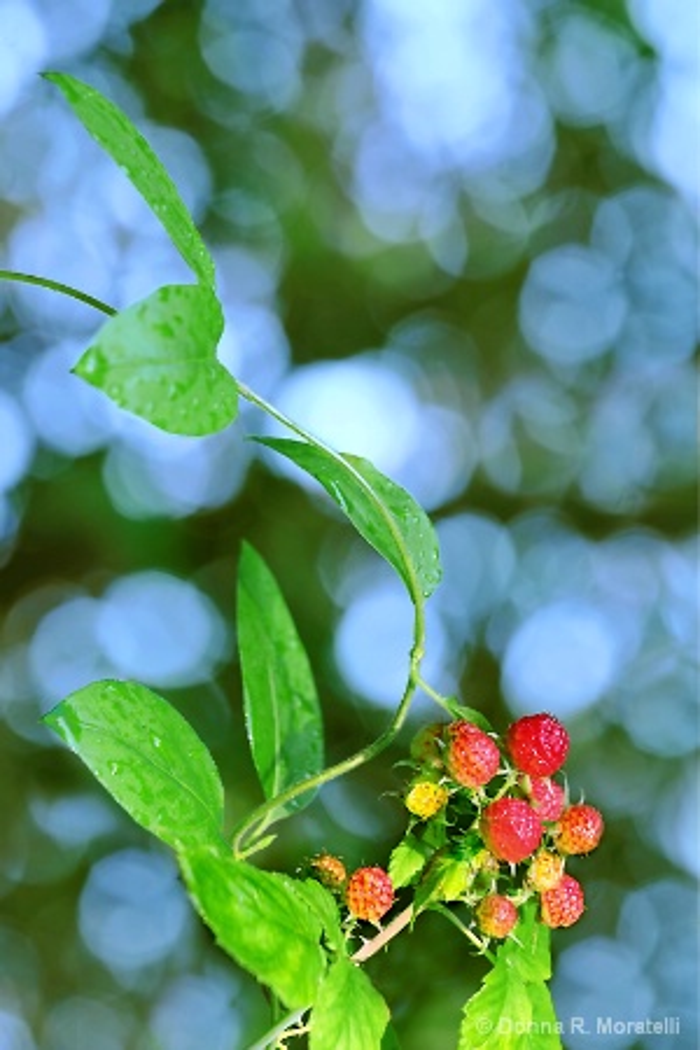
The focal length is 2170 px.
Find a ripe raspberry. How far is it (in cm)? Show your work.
Position in the image: (537, 745)
Endpoints: (521, 719), (556, 771)
Span in pixels = sqrt((556 - 521)^2 + (771 - 719)^2) = 63 px
Actual span: about 1.2 cm
Depth = focal length * actual span / span in pixels = 2170 * 1.2 / 63 = 41.3 cm
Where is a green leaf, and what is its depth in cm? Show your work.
Position in the image: (276, 687)
Endpoints: (248, 544), (297, 808)
Span in pixels = sqrt((297 - 248)^2 + (808 - 544)^2) = 269 px
Actual span: about 5.7 cm
Depth = focal length * actual span / span in pixels = 2170 * 5.7 / 269 = 46.0 cm
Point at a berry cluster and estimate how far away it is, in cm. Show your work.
Position in the image: (481, 829)
Endpoints: (344, 904), (563, 785)
Span in pixels = sqrt((563 - 344)^2 + (904 - 785)^2) = 249 px
Actual span: about 4.5 cm
Depth = focal length * actual span / span in pixels = 2170 * 4.5 / 249 = 39.2 cm
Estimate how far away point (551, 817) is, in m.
0.407
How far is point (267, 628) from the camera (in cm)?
47.0
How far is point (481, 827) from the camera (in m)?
0.391
